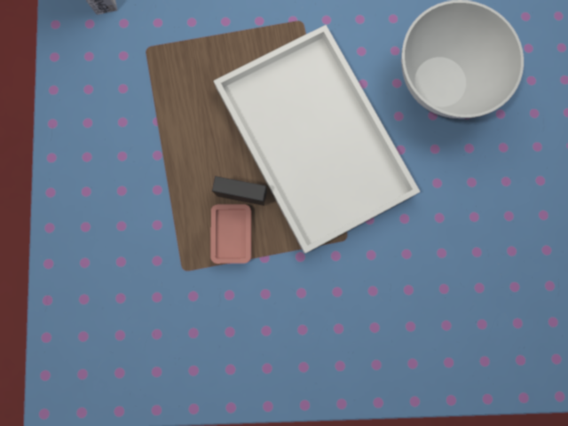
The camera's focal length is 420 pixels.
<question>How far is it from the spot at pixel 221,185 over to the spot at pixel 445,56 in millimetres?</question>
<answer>365</answer>
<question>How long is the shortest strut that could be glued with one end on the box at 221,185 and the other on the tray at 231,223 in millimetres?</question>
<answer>5</answer>
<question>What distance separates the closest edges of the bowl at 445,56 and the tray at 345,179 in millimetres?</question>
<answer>50</answer>
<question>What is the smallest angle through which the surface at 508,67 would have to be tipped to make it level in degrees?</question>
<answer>69</answer>
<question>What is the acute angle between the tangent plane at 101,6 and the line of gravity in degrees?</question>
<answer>0</answer>
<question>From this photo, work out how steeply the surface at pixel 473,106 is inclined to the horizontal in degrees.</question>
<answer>61</answer>
